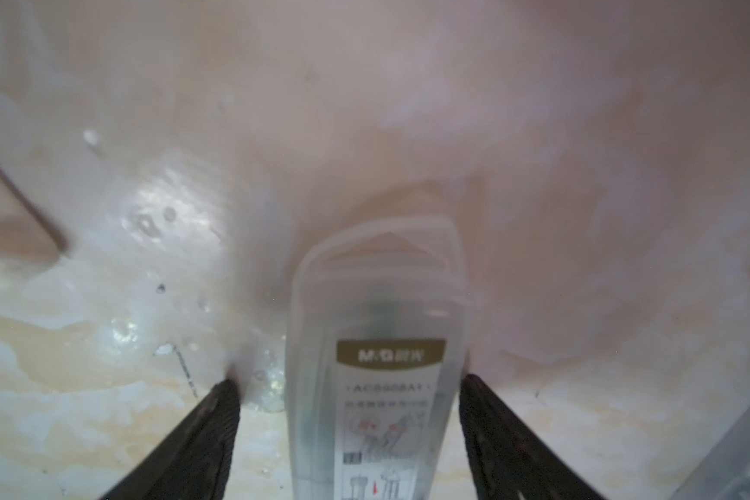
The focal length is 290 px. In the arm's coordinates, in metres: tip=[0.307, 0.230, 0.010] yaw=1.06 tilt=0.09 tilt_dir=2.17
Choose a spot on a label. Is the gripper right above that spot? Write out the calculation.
Label: at (387, 371)
Spot straight below the gripper: (352, 398)
Gap right in the picture ~ 0.008 m
Gap up in the picture ~ 0.027 m
Picture right, in the arm's axes = (cos(yaw), sin(yaw)) = (cos(1.06), sin(1.06)) = (0.489, 0.872)
Picture up, in the arm's axes = (-sin(yaw), cos(yaw)) = (-0.872, 0.489)
Move = gap right * picture right + gap up * picture up = 0.008 * (0.489, 0.872) + 0.027 * (-0.872, 0.489) = (-0.020, 0.020) m
Goal = tip + move = (0.307, 0.230) + (-0.020, 0.020) = (0.287, 0.250) m
Length of the move = sqrt((-0.020)**2 + 0.020**2) = 0.028 m
Lined up (within 0.02 m)? 0.028 >= 0.02, so no
